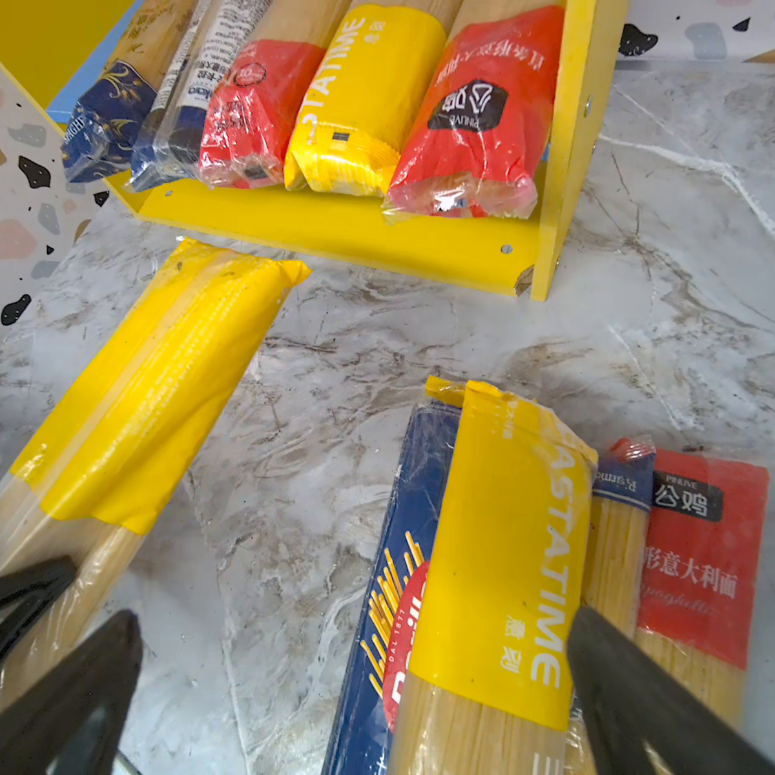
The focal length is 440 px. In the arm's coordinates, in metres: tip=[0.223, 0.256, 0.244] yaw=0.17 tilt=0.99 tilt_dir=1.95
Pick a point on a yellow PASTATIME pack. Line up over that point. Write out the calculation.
Yellow PASTATIME pack: pixel (500, 601)
Where the gripper would land: (439, 628)
Offset right in the picture ≈ 0.031 m
Offset up in the picture ≈ 0.011 m
Picture right, in the arm's axes = (cos(yaw), sin(yaw)) = (cos(0.17), sin(0.17)) = (0.986, 0.169)
Picture up, in the arm's axes = (-sin(yaw), cos(yaw)) = (-0.169, 0.986)
Move = offset right × picture right + offset up × picture up = 0.031 × (0.986, 0.169) + 0.011 × (-0.169, 0.986) = (0.029, 0.016) m
Target = tip + move = (0.223, 0.256) + (0.029, 0.016) = (0.252, 0.272) m
Distance to move = √(0.029² + 0.016²) = 0.033 m
Lined up to begin with (within 0.02 m)? 0.033 ≥ 0.02, so no
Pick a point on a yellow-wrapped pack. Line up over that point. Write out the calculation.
Yellow-wrapped pack: pixel (82, 493)
Where the gripper would land: (439, 628)
Offset right in the picture ≈ -0.139 m
Offset up in the picture ≈ 0.051 m
Picture right, in the arm's axes = (cos(yaw), sin(yaw)) = (cos(0.17), sin(0.17)) = (0.986, 0.169)
Picture up, in the arm's axes = (-sin(yaw), cos(yaw)) = (-0.169, 0.986)
Move = offset right × picture right + offset up × picture up = -0.139 × (0.986, 0.169) + 0.051 × (-0.169, 0.986) = (-0.146, 0.027) m
Target = tip + move = (0.223, 0.256) + (-0.146, 0.027) = (0.077, 0.283) m
Distance to move = √((-0.146)² + 0.027²) = 0.148 m
Lined up to begin with (within 0.02 m)? 0.148 ≥ 0.02, so no
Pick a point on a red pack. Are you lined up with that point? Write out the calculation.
Red pack: pixel (255, 103)
Where the gripper would land: (439, 628)
Offset right in the picture ≈ -0.071 m
Offset up in the picture ≈ 0.266 m
Picture right, in the arm's axes = (cos(yaw), sin(yaw)) = (cos(0.17), sin(0.17)) = (0.986, 0.169)
Picture up, in the arm's axes = (-sin(yaw), cos(yaw)) = (-0.169, 0.986)
Move = offset right × picture right + offset up × picture up = -0.071 × (0.986, 0.169) + 0.266 × (-0.169, 0.986) = (-0.115, 0.250) m
Target = tip + move = (0.223, 0.256) + (-0.115, 0.250) = (0.108, 0.506) m
Distance to move = √((-0.115)² + 0.250²) = 0.275 m
Lined up (within 0.02 m)? 0.275 ≥ 0.02, so no
